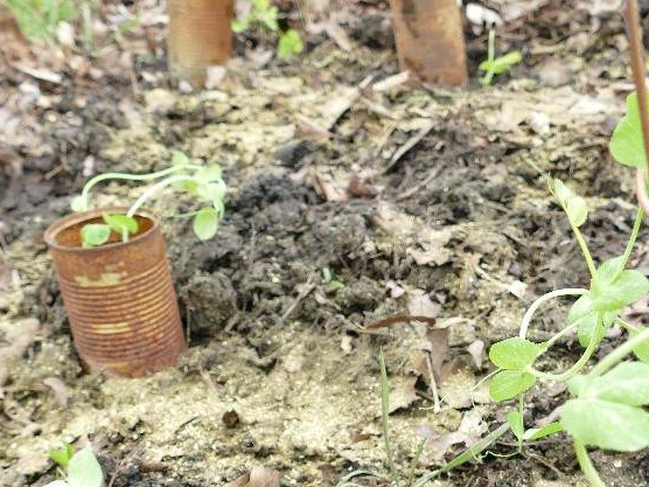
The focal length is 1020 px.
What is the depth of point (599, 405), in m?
0.318
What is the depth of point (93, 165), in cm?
84.0
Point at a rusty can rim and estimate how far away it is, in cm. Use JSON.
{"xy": [92, 218], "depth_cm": 64.6}
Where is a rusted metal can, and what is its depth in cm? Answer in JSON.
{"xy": [118, 296], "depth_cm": 60.7}
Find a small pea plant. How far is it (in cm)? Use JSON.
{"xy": [160, 186], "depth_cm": 62.5}
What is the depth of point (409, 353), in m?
0.611
